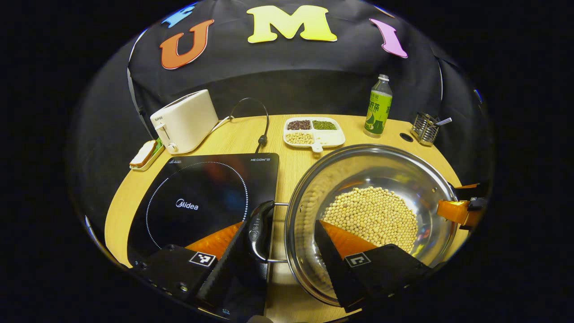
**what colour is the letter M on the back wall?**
pale yellow

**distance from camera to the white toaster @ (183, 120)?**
Around 290 mm.

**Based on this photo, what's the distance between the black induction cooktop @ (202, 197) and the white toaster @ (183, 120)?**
Around 257 mm.

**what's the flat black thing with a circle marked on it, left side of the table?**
It's a Midea induction cooktop.

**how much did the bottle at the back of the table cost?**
Can't tell what the bottle cost from a photo.

